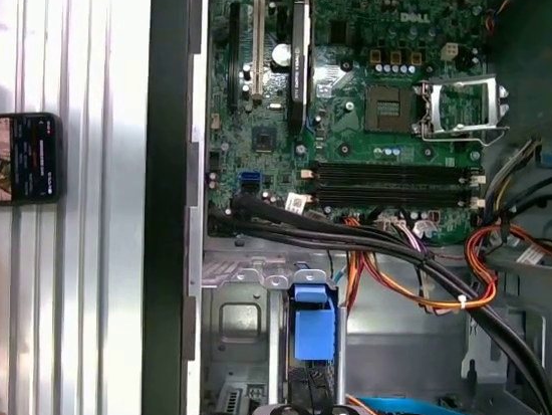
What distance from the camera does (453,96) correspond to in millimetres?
355

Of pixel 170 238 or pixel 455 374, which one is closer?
pixel 170 238

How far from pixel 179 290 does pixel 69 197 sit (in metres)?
0.227

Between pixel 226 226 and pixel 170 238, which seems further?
pixel 226 226

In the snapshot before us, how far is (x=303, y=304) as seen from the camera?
20.8cm

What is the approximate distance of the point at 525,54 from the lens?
30.9 centimetres

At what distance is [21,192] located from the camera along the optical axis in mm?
349

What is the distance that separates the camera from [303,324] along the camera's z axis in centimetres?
20.6

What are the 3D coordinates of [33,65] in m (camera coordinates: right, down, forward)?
(-0.220, -0.128, 0.368)

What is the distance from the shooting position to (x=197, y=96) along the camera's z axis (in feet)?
0.657

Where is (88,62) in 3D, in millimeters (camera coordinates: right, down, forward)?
(-170, -131, 369)

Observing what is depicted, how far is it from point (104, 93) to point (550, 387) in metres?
0.412

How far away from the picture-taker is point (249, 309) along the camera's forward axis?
1.174 ft

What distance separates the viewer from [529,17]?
1.005 ft

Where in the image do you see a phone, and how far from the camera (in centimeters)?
[14,158], 35.0 centimeters

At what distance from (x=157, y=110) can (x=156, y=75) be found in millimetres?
16

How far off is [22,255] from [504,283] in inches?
16.35
